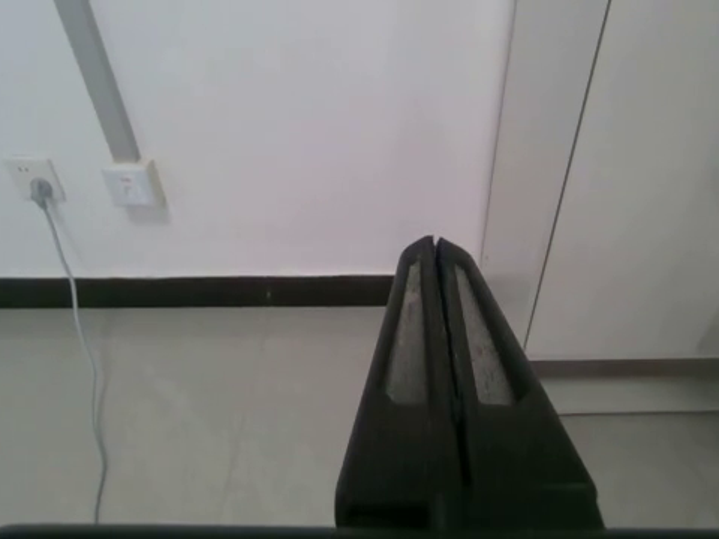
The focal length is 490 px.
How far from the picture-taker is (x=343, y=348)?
72.2cm

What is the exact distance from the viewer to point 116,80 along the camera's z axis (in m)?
0.60

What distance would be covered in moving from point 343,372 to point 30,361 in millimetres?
453

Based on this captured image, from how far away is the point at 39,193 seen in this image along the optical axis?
68.3cm

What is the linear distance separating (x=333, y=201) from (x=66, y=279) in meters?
0.43

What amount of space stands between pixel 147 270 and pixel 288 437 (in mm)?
340

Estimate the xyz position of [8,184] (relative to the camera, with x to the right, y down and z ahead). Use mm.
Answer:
(-468, -113, 686)

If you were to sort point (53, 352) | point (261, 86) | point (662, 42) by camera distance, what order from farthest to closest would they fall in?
1. point (53, 352)
2. point (261, 86)
3. point (662, 42)

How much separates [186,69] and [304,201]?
0.695 feet

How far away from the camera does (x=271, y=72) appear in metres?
0.58

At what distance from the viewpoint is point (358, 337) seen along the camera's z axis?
735mm

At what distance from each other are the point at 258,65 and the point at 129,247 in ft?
1.11

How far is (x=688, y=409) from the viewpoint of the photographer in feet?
2.03

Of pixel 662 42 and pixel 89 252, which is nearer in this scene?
pixel 662 42

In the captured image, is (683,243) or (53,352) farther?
(53,352)

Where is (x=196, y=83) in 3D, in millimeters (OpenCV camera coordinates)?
(-191, -221, 596)

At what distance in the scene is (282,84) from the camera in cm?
59.3

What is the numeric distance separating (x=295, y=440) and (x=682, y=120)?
53.7cm

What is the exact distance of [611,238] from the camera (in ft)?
1.44

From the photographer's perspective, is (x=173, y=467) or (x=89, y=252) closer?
(x=173, y=467)

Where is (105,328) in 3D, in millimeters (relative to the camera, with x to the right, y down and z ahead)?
(-385, 90, 771)

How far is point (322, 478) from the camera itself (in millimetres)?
582

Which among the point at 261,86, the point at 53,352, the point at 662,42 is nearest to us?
the point at 662,42
